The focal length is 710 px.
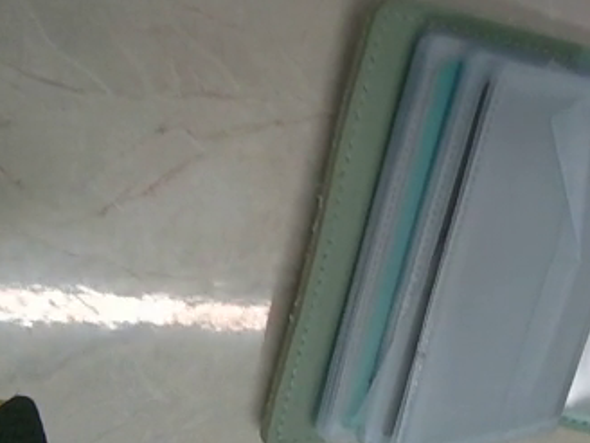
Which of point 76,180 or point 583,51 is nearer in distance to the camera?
point 76,180

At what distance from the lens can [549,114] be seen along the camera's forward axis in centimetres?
14.1

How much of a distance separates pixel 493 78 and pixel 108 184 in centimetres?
7.5

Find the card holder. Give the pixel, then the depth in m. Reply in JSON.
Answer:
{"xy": [574, 260], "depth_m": 0.167}

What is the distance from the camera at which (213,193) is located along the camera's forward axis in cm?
14.2

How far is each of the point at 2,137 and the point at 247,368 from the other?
70mm

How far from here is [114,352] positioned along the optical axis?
0.148 m

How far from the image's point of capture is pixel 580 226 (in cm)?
16.2

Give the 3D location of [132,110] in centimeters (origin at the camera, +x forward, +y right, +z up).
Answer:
(13.0, -2.9, 2.0)

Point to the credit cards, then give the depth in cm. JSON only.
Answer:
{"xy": [439, 213], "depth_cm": 14.4}

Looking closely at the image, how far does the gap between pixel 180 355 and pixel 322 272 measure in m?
0.034

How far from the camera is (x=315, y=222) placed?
152mm

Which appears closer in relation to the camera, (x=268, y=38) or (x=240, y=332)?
(x=268, y=38)

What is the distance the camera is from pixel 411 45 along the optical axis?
0.448 ft

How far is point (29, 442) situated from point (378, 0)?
97 millimetres

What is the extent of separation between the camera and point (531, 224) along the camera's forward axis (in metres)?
0.151

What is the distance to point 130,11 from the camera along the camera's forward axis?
123 mm

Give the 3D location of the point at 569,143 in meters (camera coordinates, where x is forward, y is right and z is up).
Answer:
(0.147, 0.060, 0.017)
